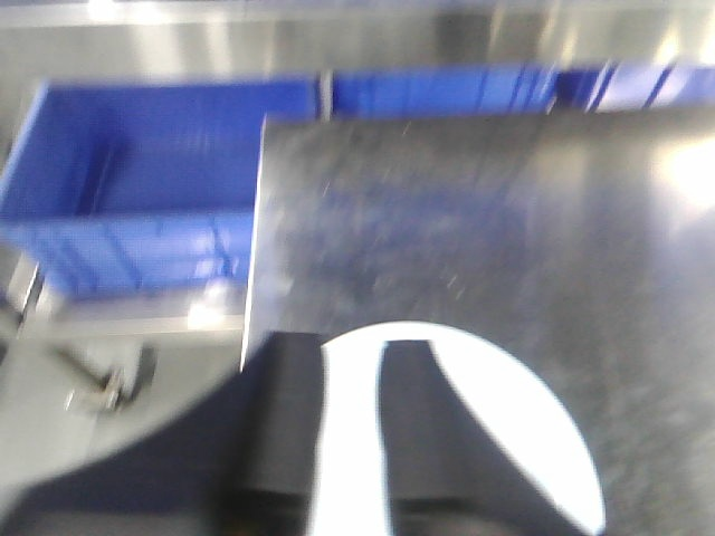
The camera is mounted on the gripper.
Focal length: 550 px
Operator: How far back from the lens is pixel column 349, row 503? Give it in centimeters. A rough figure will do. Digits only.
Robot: 26
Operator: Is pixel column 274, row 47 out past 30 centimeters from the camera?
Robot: yes
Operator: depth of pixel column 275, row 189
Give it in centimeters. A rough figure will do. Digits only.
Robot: 43
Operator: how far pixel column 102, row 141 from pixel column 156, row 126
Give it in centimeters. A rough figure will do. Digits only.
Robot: 10
